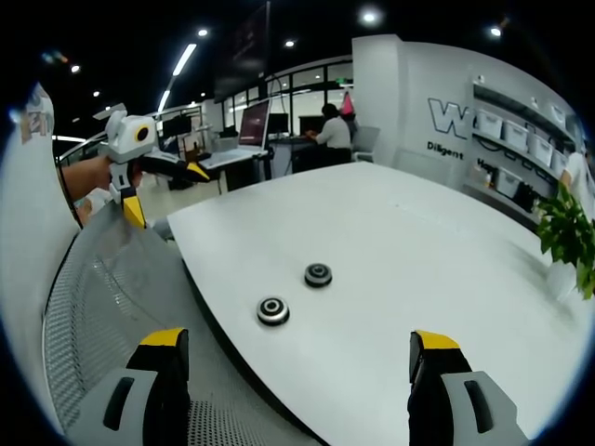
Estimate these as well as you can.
Give me the depth of the surface at (449, 198).
Answer: It's roughly 690 mm from the lens.
the depth at the surface at (441, 231)?
Answer: Around 447 mm.
Tell me how far into the scene the surface at (331, 77) sits, measured from the camera.
Answer: Roughly 2514 mm from the viewpoint.
Camera distance of the surface at (364, 139)?
Answer: That's 2146 mm.
Say whether the surface at (307, 106) is located less than 7600 mm from the camera that shot this.
Answer: yes
How far from the camera would you say the surface at (391, 215) is?
Answer: 519 mm from the camera.
Distance of the surface at (441, 231) relative to the surface at (449, 198)?
Answer: They're about 404 mm apart.
How far apart are the surface at (391, 215) and the surface at (326, 192) in real space, point to point?
Answer: That's roughly 232 mm.
